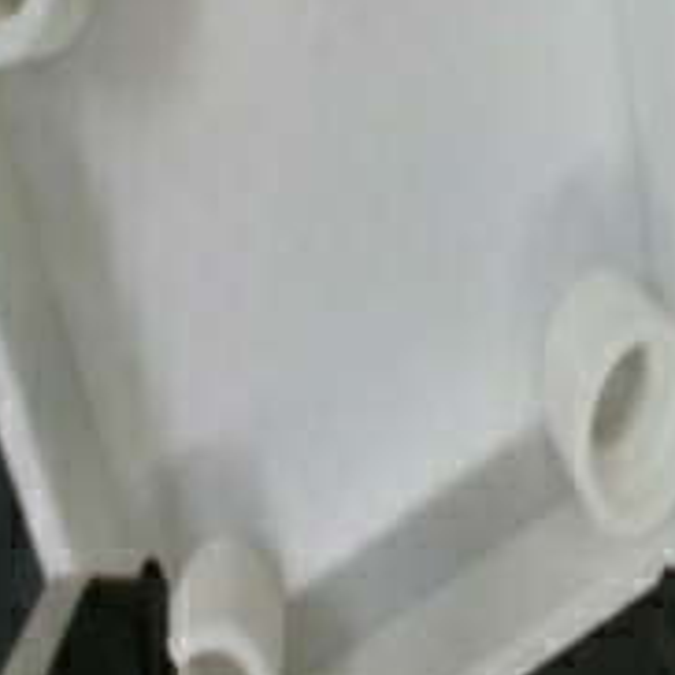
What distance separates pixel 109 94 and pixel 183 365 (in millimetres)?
44

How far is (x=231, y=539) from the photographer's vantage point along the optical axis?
17.2 cm

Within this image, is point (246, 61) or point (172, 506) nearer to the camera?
point (246, 61)

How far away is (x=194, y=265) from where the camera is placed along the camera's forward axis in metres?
0.160

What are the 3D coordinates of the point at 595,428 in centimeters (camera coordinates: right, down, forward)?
(7.6, 1.5, 17.0)

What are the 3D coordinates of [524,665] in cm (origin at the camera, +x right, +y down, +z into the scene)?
(4.9, 4.9, 15.3)

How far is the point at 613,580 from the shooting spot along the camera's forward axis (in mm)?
155

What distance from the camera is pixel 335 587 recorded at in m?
0.178

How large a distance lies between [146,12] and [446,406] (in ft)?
0.329

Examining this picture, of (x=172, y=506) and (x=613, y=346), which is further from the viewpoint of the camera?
(x=172, y=506)

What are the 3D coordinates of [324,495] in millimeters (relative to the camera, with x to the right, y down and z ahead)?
(-4, 26, 173)

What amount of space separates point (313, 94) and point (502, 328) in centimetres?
6.6

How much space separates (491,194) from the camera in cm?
16.0

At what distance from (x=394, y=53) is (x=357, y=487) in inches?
2.78

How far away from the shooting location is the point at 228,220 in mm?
158

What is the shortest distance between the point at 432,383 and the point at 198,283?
0.221 feet

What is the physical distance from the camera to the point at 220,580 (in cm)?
16.1

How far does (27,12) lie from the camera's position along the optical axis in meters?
0.128

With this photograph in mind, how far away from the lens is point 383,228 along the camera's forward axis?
16.0 centimetres

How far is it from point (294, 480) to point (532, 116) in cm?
8.8
